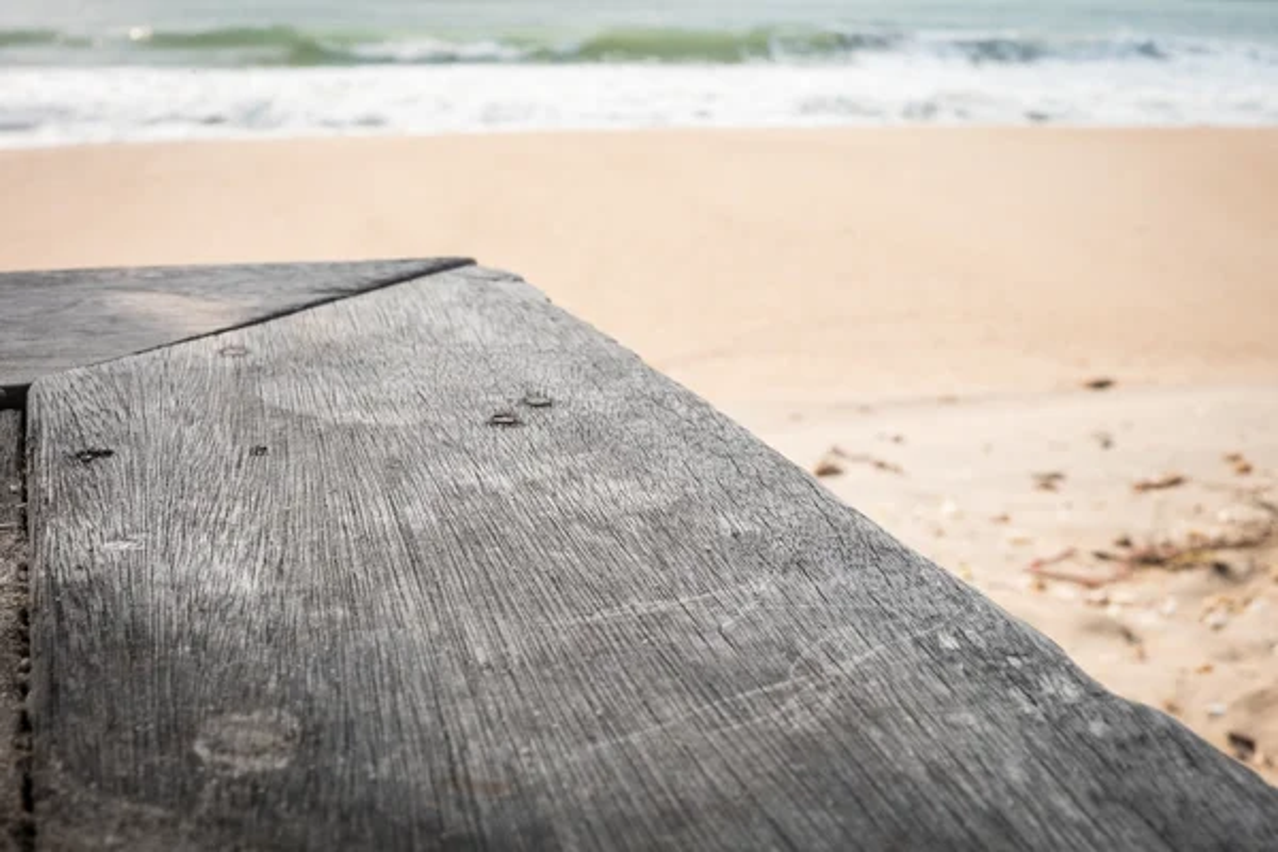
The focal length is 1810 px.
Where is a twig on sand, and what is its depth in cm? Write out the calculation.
Location: (1068, 576)
Endpoints: (1027, 565), (1123, 578)
Apparent size = sqrt((1123 - 1027)^2 + (578 - 565)^2) = 97 px
True size ≈ 15.0 cm
Distance from the camera = focal length * true size / apparent size = 1810 * 15.0 / 97 = 279.9 cm
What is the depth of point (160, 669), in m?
1.422
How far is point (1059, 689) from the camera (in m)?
1.414
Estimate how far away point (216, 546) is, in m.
1.514
